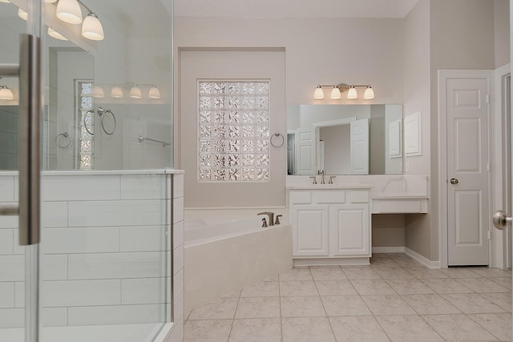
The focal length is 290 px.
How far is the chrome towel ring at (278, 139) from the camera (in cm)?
373.8
